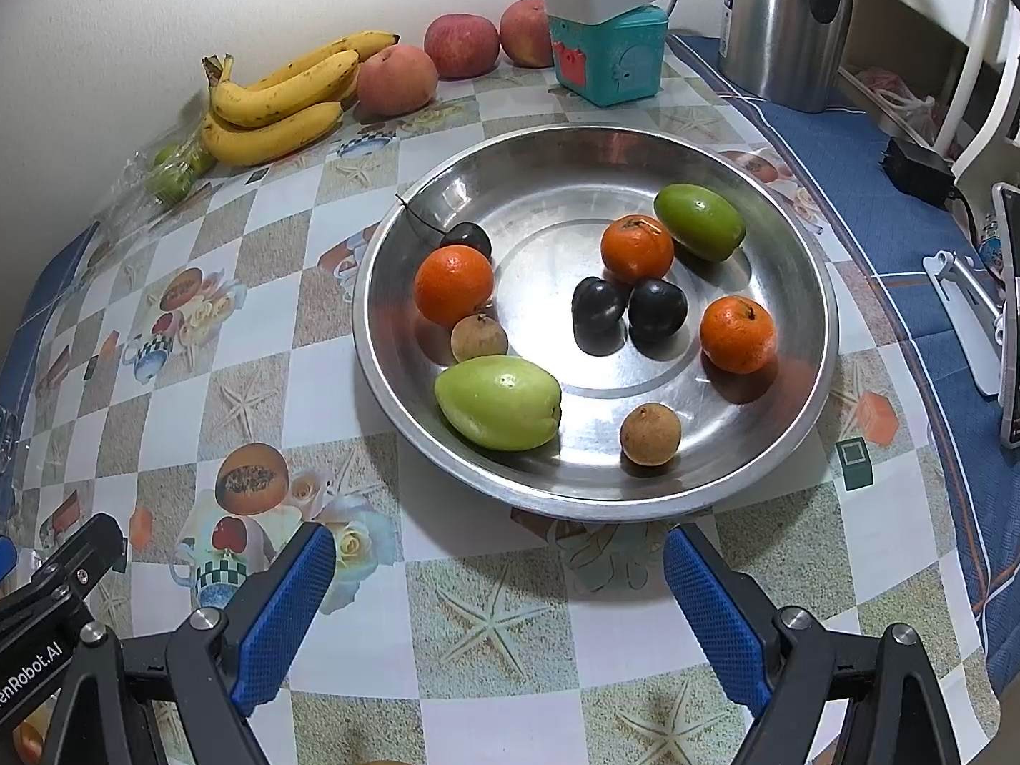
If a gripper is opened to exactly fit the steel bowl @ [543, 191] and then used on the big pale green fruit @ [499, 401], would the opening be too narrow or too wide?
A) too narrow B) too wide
B
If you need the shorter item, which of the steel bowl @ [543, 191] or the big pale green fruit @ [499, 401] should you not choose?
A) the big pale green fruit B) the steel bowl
B
